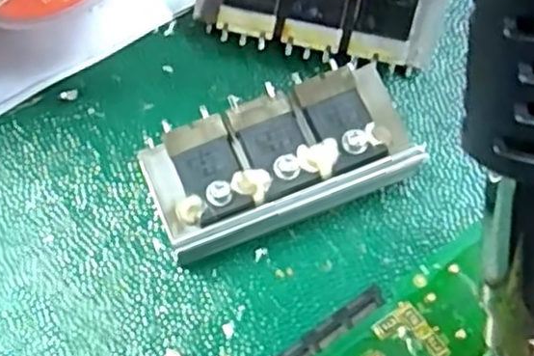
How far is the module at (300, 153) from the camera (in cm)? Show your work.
Edge pixels: (154, 205), (397, 111)
Actual span ≈ 7.0 cm
Span in the image = √((397 - 154)² + (205 - 111)²) = 261 px
Focal length ≈ 710 px
Distance from the camera = focal length · actual span / span in the image = 710 · 7.0 / 261 = 19.0 cm
